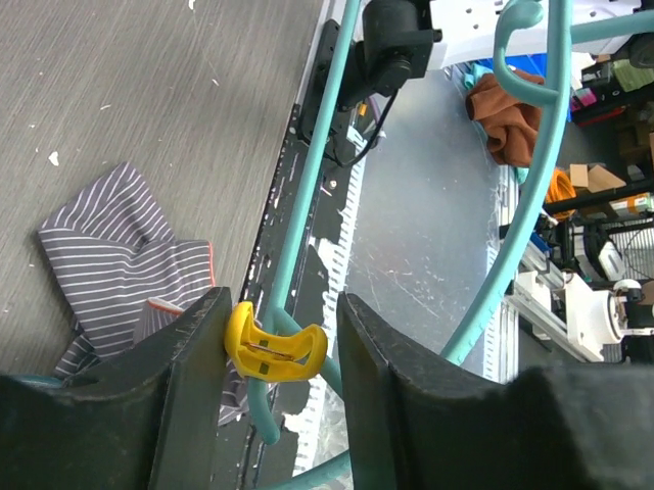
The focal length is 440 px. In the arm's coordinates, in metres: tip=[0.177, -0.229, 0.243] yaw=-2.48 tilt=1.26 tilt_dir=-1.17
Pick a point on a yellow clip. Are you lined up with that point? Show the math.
Yellow clip: pixel (265, 354)
Going straight down, the gripper lands at: (89, 341)
Gap right in the image: about -0.011 m (as if seen from straight overhead; perspective puts the point's pixel right of the landing spot)
Gap up in the image: about -0.019 m
Image right, in the arm's axes = (cos(yaw), sin(yaw)) = (cos(-2.48), sin(-2.48)) = (-0.789, -0.614)
Image up, in the arm's axes = (-sin(yaw), cos(yaw)) = (0.614, -0.789)
Move = gap right * image right + gap up * image up = -0.011 * (-0.789, -0.614) + (-0.019) * (0.614, -0.789) = (-0.003, 0.022) m
Goal = tip + move = (0.177, -0.229) + (-0.003, 0.022) = (0.174, -0.207) m
Length of the move = sqrt((-0.003)^2 + 0.022^2) = 0.022 m
Lined up (within 0.02 m)? 0.022 >= 0.02, so no
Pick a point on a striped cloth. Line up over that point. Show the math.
Striped cloth: pixel (133, 273)
Going straight down, the gripper lands at: (89, 341)
Gap right in the image: about 0.028 m
Gap up in the image: about 0.054 m
Image right, in the arm's axes = (cos(yaw), sin(yaw)) = (cos(-2.48), sin(-2.48)) = (-0.789, -0.614)
Image up, in the arm's axes = (-sin(yaw), cos(yaw)) = (0.614, -0.789)
Move = gap right * image right + gap up * image up = 0.028 * (-0.789, -0.614) + 0.054 * (0.614, -0.789) = (0.011, -0.060) m
Goal = tip + move = (0.177, -0.229) + (0.011, -0.060) = (0.188, -0.289) m
Length of the move = sqrt(0.011^2 + (-0.060)^2) = 0.061 m
Already lined up (within 0.02 m)? 0.061 >= 0.02, so no
